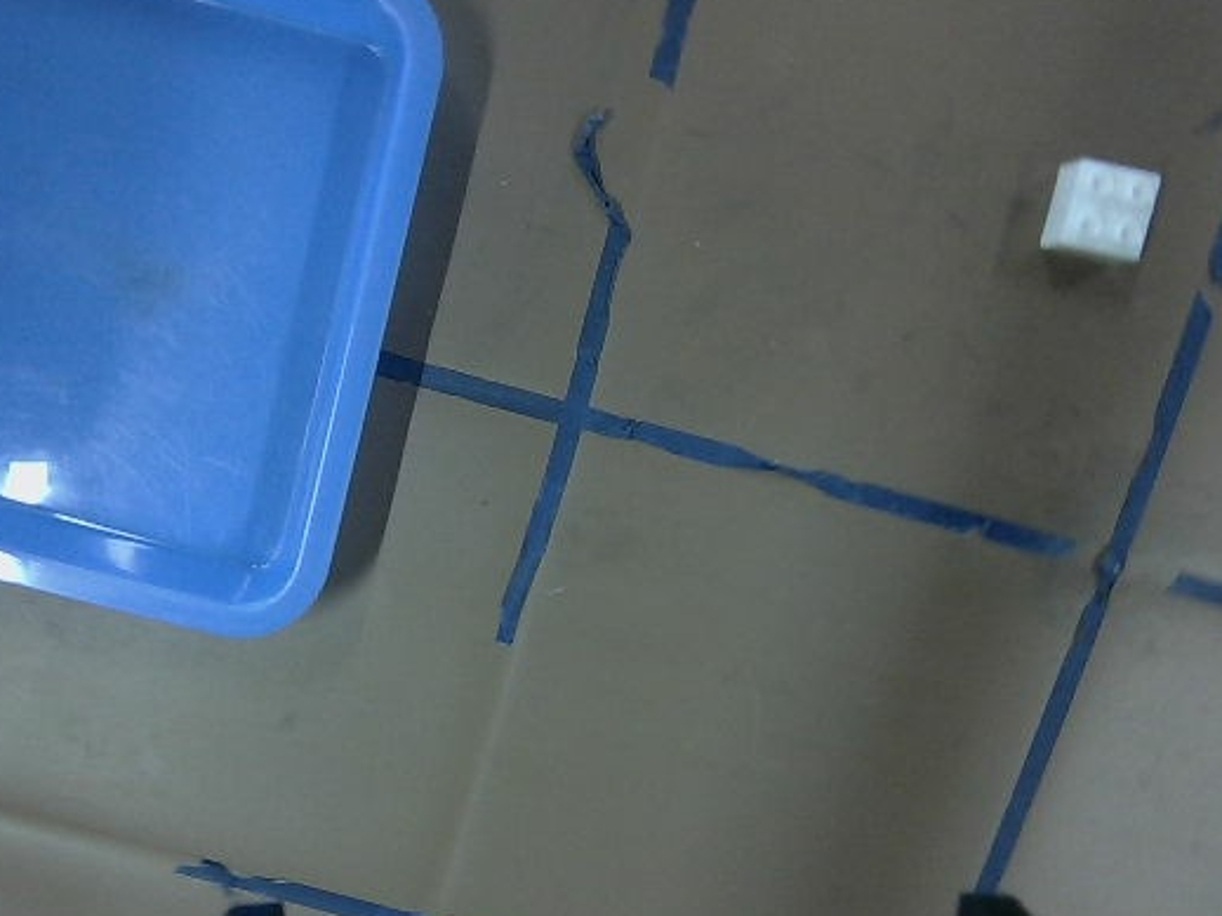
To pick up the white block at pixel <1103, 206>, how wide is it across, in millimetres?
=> About 36 mm.
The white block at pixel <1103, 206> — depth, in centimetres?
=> About 41.8 cm.
